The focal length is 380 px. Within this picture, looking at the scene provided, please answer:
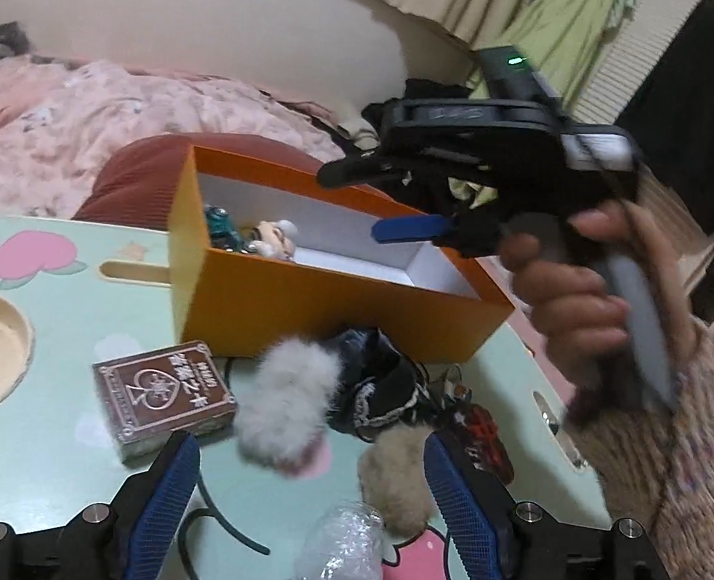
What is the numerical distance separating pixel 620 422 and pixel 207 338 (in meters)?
0.206

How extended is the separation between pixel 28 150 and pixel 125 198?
40.2cm

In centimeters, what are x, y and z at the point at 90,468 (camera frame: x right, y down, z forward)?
(-10.9, 7.1, 11.5)

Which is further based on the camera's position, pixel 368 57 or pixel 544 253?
pixel 368 57

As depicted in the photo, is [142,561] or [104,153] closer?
[142,561]

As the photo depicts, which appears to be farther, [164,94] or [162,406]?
[164,94]

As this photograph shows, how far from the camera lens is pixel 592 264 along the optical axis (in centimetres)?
15.6

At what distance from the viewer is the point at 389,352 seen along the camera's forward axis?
0.199 m

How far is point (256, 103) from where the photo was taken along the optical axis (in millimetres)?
1004

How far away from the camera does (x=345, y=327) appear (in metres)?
0.212

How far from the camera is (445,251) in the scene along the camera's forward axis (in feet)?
1.187

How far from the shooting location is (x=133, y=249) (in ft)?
0.737

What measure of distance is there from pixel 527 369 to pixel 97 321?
39.4cm

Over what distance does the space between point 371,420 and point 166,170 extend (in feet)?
0.783

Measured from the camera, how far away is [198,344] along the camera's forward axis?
16.9 cm

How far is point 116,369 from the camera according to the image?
13.7 cm

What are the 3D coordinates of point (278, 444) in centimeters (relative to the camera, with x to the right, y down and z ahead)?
(-3.4, 6.8, 15.5)

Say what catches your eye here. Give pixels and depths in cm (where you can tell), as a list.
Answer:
- crumpled clear plastic ball [340, 564]
- red tile [482, 435]: 21.9 cm
- brown card box [164, 398]: 14.0 cm
- sleeve [694, 472]
- white fur pom [288, 410]: 15.5 cm
- beige fur pom [395, 491]: 15.6 cm
